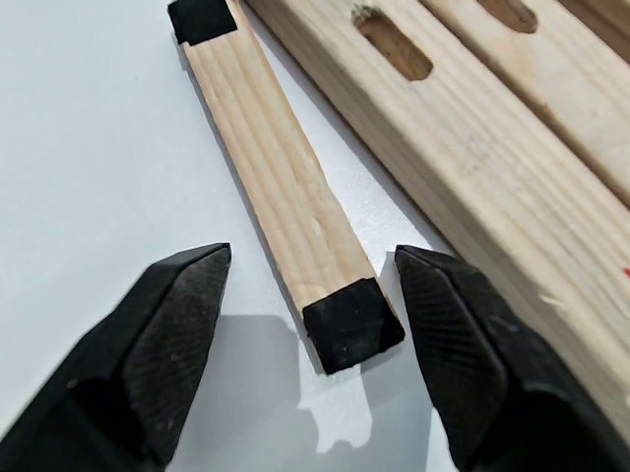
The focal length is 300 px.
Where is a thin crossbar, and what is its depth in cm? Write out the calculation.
Pixel: (280, 181)
Opposite edges: (245, 192), (317, 158)
Size in pixels = √((317 - 245)² + (192 - 158)²) = 80 px
Physical size ≈ 2.7 cm
Distance from the camera = focal length · physical size / size in pixels = 300 · 2.7 / 80 = 10.1 cm
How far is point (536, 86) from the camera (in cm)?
10.1
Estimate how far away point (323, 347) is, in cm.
8.7
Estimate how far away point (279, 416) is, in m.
0.091
